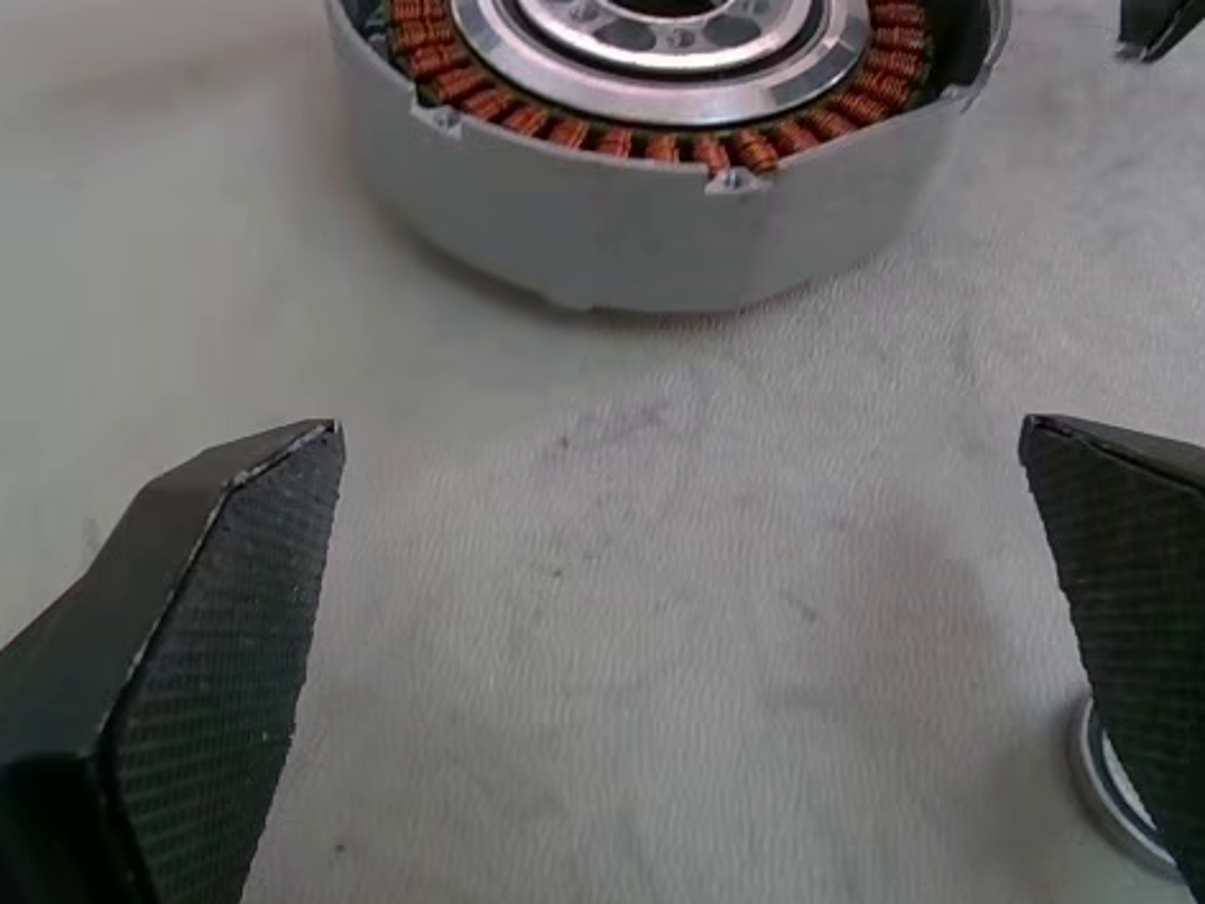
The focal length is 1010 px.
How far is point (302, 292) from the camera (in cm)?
13.3
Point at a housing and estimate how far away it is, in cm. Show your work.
Pixel: (652, 75)
Edge pixels: (338, 56), (994, 56)
Size in the image = 994 - 338 = 656 px
Actual size ≈ 8.6 cm
Distance from the camera = focal length × actual size / size in the image = 1010 × 8.6 / 656 = 13.2 cm
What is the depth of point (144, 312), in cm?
12.9
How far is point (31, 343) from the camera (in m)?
0.125
